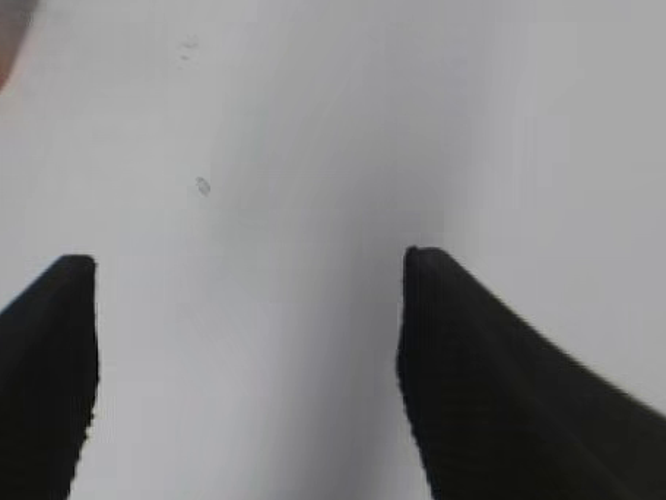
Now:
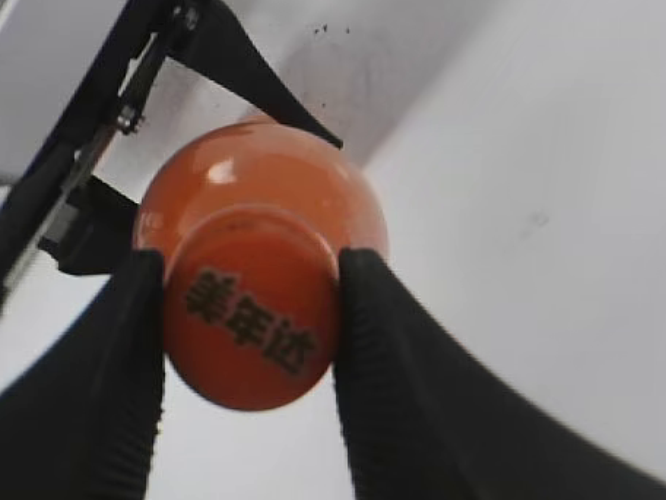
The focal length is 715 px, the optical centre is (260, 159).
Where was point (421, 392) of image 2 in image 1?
on the gripper
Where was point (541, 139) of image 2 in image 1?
out of view
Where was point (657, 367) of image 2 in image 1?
[386, 114]
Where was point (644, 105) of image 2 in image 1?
out of view
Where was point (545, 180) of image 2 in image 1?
out of view
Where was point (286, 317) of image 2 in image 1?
moved
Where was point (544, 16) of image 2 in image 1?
out of view
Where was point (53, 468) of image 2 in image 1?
on the gripper
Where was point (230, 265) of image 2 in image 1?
moved
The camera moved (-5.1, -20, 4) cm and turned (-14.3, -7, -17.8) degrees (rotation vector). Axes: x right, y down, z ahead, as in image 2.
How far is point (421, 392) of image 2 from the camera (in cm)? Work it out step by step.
Match in image 1: it moves with the camera, so can't triangulate
Depth by eye ≈ 7.8 cm
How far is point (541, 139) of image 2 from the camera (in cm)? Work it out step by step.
Match in image 1: out of view, so can't triangulate
Depth by eye ≈ 35.0 cm
